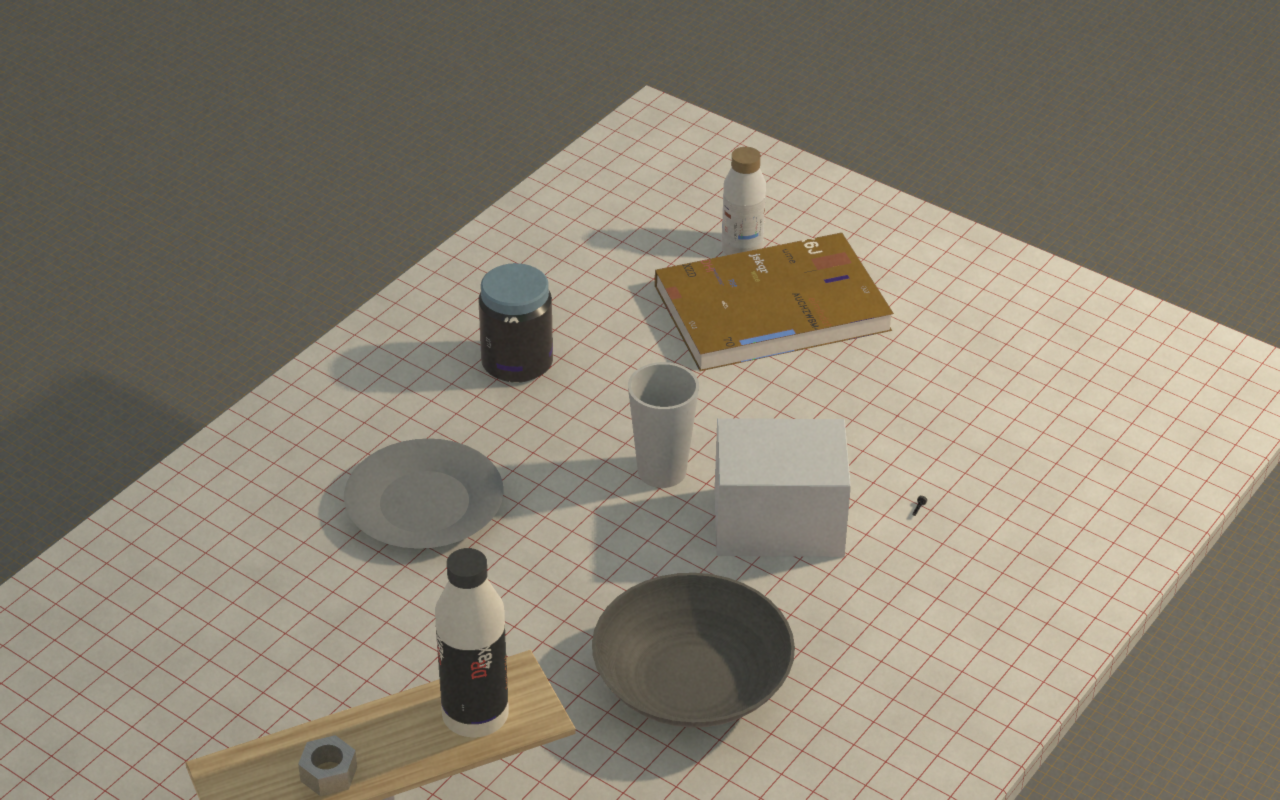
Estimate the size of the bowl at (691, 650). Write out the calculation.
Real size ~ 17.4 cm
Opposite edges: (592, 650), (794, 650)
Apparent size = 794 - 592 = 202 px
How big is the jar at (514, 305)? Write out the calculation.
Real size ~ 11.7 cm
Opposite edges: (513, 263), (517, 382)
Apparent size = sqrt((517 - 513)**2 + (382 - 263)**2) = 119 px
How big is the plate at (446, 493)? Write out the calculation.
Real size ~ 14.8 cm
Opposite edges: (344, 493), (503, 493)
Apparent size = 503 - 344 = 159 px
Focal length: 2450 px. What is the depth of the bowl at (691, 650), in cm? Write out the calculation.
Depth = focal length * real size / apparent size = 2450 * 17.4 / 202 = 211.0 cm
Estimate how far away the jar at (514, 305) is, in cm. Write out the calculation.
Depth = focal length * real size / apparent size = 2450 * 11.7 / 119 = 240.9 cm
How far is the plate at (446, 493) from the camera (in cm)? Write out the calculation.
Depth = focal length * real size / apparent size = 2450 * 14.8 / 159 = 228.1 cm
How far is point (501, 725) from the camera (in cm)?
191.3
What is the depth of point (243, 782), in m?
1.87
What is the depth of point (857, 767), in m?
2.06
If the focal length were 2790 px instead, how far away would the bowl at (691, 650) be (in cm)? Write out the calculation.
Depth = focal length * real size / apparent size = 2790 * 17.4 / 202 = 240.3 cm
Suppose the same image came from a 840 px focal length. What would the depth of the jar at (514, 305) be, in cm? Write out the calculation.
Depth = focal length * real size / apparent size = 840 * 11.7 / 119 = 82.6 cm
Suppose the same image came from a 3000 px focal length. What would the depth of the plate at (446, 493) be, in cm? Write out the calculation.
Depth = focal length * real size / apparent size = 3000 * 14.8 / 159 = 279.2 cm
